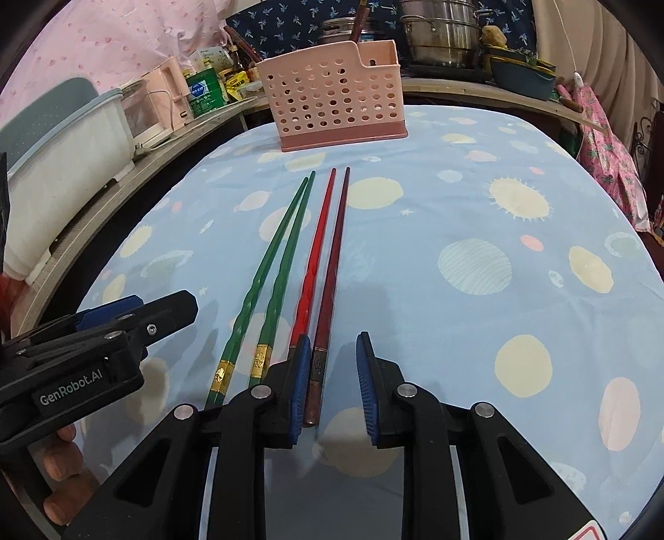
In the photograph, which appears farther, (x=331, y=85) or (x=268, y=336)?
(x=331, y=85)

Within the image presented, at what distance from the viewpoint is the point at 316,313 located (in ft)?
0.49

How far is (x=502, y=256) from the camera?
0.483ft

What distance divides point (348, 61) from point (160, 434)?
1.211 ft

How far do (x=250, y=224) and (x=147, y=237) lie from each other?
0.18m

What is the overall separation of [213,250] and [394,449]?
209 millimetres

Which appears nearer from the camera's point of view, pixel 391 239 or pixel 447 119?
pixel 391 239

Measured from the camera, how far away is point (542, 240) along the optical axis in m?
0.15

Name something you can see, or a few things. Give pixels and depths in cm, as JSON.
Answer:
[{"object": "pink basket", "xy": [336, 108], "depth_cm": 28.7}, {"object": "dark chopstick", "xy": [332, 266], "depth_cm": 17.1}, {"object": "desk", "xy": [477, 216], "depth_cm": 17.6}]

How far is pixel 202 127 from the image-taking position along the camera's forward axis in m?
0.43

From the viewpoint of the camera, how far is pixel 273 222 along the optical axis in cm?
22.1

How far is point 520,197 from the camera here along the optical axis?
182 mm

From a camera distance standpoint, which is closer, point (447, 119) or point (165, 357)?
point (165, 357)

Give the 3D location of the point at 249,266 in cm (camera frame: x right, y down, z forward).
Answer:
(-6.4, -1.0, 19.0)

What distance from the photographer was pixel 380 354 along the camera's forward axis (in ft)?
0.41

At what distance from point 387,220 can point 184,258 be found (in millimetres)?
189

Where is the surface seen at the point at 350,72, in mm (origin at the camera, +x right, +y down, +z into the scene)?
(20, -259, 245)

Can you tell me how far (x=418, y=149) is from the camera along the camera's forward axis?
0.27 meters
